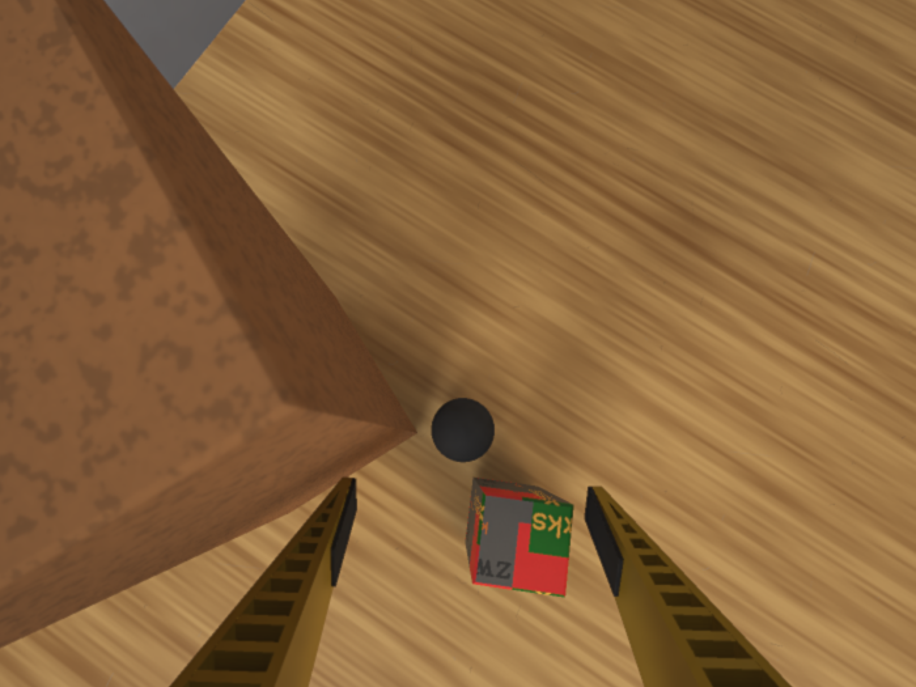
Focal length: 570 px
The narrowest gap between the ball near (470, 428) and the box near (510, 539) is 7 millimetres.
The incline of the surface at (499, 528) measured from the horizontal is 0 deg.
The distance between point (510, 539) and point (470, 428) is 56 millimetres.
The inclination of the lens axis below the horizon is 80 deg.
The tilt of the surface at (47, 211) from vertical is 90 deg.
